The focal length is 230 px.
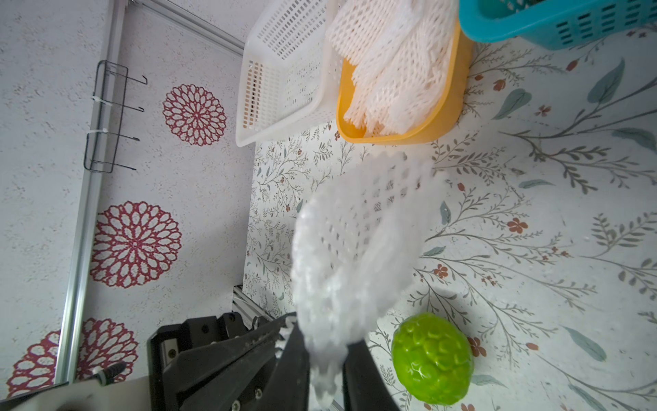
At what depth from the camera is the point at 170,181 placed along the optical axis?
659 millimetres

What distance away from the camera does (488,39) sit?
163mm

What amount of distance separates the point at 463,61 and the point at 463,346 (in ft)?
0.878

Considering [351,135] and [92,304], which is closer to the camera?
[351,135]

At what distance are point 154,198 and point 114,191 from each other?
0.083 metres

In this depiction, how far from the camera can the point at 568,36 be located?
185 mm

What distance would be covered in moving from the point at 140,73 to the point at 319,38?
49.4 cm

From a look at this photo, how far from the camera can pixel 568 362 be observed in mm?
190

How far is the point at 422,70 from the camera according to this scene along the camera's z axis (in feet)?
0.810

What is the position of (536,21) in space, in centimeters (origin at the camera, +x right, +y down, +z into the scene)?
(13.1, -10.4, 14.2)

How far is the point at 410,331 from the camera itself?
0.792 feet

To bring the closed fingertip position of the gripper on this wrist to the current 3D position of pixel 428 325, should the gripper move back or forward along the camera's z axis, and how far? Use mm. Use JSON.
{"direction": "forward", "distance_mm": 141}

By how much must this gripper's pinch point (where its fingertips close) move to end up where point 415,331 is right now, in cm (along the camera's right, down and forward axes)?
(9.2, 7.5, 14.1)

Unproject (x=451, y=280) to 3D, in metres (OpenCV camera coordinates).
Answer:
(0.144, 0.085, 0.264)

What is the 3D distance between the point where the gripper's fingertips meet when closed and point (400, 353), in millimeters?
187

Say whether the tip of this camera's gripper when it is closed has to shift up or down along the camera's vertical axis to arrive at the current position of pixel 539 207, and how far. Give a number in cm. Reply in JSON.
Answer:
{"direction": "up", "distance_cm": 4.5}

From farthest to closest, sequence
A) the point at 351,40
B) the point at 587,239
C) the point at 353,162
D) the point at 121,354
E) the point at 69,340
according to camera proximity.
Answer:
the point at 121,354
the point at 69,340
the point at 353,162
the point at 351,40
the point at 587,239

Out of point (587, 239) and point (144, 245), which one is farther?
point (144, 245)

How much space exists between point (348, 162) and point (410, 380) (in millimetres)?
296

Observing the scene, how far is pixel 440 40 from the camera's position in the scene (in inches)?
8.68

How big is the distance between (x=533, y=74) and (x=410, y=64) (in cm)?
11.7

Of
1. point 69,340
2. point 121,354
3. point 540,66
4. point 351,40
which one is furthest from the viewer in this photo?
point 121,354

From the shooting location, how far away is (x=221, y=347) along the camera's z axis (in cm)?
14.4

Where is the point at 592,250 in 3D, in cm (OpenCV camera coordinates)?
(21.6, 3.7, 18.5)

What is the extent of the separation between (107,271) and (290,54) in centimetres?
68.5

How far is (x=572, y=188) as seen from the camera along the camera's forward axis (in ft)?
0.647

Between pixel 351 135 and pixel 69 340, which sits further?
pixel 69 340
